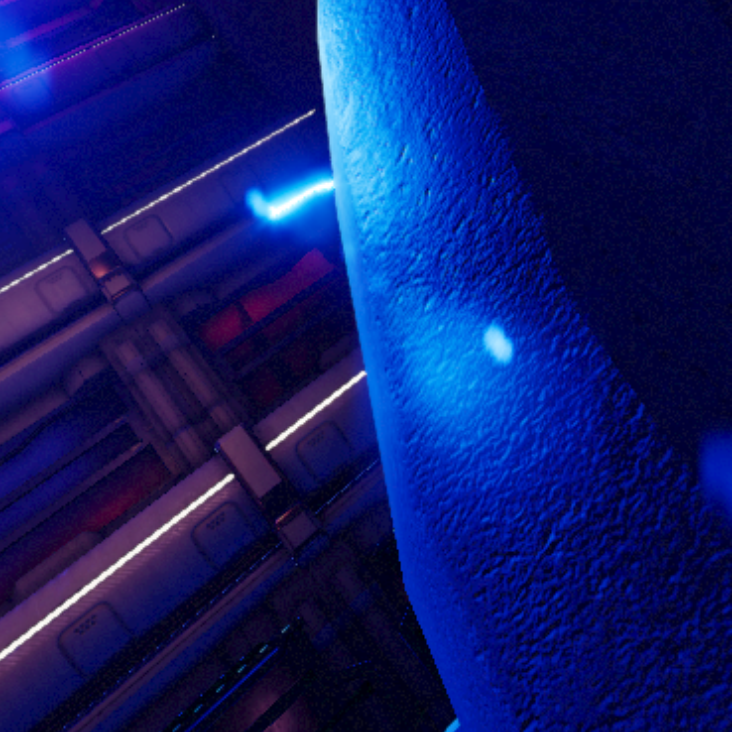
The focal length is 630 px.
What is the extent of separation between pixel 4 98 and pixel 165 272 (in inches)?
218

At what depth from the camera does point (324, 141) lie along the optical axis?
36.2 feet

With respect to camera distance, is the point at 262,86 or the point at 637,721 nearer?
the point at 637,721

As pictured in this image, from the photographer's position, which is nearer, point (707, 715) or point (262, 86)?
point (707, 715)

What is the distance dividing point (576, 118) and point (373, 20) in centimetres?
70

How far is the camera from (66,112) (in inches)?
466

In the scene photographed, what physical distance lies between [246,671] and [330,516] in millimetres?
5660

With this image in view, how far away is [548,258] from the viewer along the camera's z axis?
3.24 ft

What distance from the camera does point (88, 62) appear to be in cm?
1206

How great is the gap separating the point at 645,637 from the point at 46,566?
934 centimetres

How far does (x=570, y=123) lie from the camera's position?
1093 mm

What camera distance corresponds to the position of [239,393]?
32.9 feet

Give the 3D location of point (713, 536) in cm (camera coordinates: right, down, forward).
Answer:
(42, 20, 82)

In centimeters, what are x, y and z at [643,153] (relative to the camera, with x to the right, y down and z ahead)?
(48, -37, 106)

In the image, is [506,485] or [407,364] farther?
[407,364]

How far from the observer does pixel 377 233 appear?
1.35 metres

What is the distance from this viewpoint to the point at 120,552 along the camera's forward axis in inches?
312

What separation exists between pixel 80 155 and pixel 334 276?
597 cm

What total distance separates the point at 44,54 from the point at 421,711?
15346mm

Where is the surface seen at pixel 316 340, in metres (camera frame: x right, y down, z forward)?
(-0.82, -0.50, 10.52)

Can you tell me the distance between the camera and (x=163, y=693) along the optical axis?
829 centimetres

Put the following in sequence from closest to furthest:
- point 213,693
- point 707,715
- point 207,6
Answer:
1. point 707,715
2. point 213,693
3. point 207,6

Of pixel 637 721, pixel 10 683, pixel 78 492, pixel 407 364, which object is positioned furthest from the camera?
pixel 78 492
